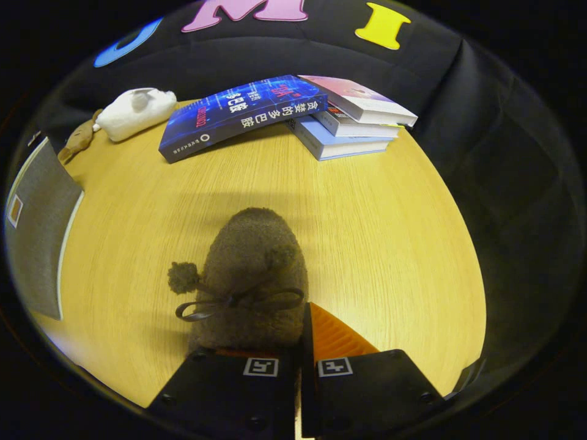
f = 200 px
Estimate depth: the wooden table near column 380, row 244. 22.7 centimetres.
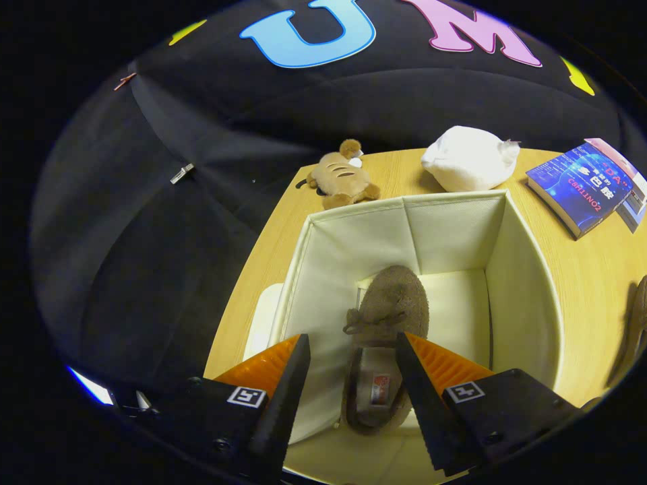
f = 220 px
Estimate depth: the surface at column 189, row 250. 76.0 centimetres.
